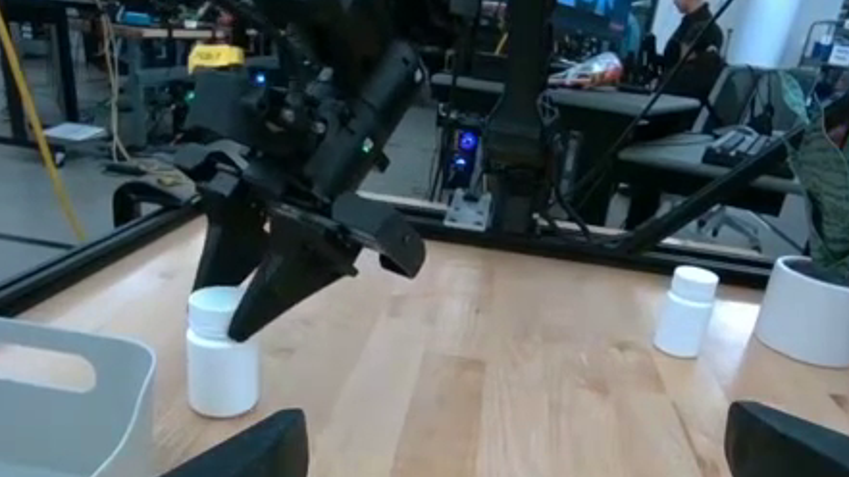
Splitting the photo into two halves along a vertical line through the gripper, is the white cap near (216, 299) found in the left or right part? left
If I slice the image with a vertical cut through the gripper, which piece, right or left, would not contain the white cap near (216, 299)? right
